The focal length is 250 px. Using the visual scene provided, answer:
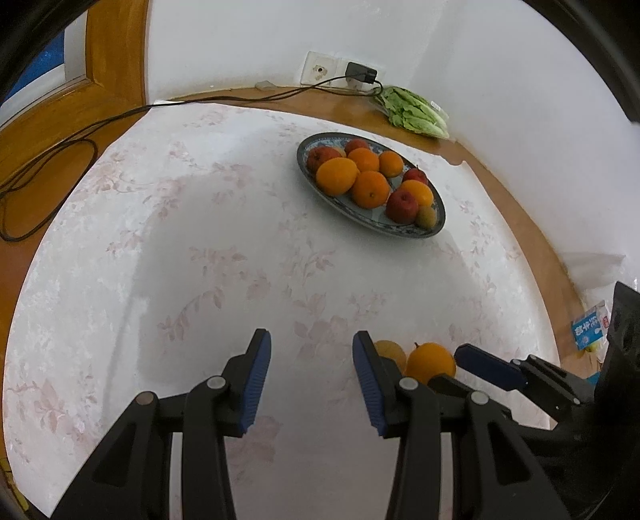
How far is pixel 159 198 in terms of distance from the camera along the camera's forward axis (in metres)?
0.175

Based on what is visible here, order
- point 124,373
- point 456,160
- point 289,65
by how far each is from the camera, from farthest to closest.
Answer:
point 456,160 → point 289,65 → point 124,373

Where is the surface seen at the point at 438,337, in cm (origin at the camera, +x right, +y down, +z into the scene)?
(10.5, 5.2, 17.4)

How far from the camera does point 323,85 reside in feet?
1.478

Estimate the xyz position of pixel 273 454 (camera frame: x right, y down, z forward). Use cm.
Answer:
(-2.0, 9.9, 10.6)

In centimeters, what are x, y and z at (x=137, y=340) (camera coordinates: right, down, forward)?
(-10.3, 4.0, 11.6)

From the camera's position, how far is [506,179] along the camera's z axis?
48.9cm

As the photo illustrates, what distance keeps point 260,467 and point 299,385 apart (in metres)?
0.055

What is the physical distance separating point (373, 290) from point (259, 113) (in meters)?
0.308

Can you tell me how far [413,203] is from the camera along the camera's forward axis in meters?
0.206

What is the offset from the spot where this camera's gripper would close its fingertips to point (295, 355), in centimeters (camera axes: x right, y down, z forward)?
(-0.8, 1.4, 1.0)

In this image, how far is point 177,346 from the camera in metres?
0.123

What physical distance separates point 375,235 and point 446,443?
7.40 inches

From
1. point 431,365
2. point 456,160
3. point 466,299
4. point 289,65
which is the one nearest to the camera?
point 431,365

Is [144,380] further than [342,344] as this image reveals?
No

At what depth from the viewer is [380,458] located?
0.116 metres

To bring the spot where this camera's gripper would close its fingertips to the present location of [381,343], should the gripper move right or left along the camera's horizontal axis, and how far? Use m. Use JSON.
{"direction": "right", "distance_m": 0.045}

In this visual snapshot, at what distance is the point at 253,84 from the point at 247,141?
0.264 m

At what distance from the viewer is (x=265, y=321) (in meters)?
0.147

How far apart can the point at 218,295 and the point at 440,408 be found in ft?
0.442

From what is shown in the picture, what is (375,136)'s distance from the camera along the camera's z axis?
13.76 inches

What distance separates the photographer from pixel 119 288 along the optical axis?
0.420ft

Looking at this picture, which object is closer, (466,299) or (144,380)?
(144,380)

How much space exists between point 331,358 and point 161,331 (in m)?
0.105

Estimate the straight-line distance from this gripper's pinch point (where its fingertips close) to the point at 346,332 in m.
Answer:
0.037

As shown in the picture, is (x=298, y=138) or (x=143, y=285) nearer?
(x=143, y=285)

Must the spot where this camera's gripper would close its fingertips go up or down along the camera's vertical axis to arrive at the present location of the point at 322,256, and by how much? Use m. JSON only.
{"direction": "up", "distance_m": 0.048}
